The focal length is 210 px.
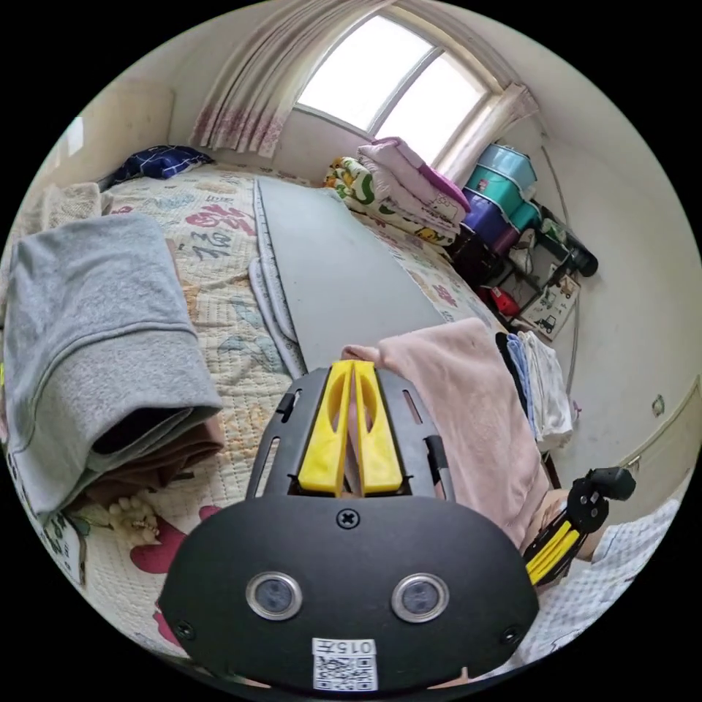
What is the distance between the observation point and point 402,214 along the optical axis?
1.15 m

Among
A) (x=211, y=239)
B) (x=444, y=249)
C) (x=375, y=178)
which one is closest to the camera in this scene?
(x=211, y=239)

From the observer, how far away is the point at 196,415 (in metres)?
0.15

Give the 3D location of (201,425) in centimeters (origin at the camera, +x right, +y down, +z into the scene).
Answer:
(-14.2, 6.2, 15.6)

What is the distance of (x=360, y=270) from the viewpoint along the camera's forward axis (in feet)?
1.79

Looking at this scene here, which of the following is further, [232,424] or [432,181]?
[432,181]

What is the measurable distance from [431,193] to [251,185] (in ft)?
3.65

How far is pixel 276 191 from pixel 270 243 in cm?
63.0

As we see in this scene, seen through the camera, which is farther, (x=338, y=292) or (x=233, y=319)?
(x=338, y=292)

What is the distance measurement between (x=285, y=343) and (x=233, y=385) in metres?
0.10

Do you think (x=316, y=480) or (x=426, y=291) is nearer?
(x=316, y=480)

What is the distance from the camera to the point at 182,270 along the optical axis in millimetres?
288

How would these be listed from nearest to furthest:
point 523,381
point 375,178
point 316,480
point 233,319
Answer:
point 316,480 → point 233,319 → point 523,381 → point 375,178

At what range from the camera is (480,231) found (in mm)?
1561

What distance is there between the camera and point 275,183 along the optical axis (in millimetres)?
865

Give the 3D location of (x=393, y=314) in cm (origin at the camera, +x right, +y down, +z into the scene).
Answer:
(9.9, -10.6, 48.3)

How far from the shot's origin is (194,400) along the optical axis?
12.4cm

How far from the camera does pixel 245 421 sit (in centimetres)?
21.7

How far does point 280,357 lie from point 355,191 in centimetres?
126.4

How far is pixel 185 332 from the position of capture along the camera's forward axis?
0.14 metres

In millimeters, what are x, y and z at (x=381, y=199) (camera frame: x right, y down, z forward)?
(172, -955, 1016)

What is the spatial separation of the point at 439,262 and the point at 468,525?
1579mm

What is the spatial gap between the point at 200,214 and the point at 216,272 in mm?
291
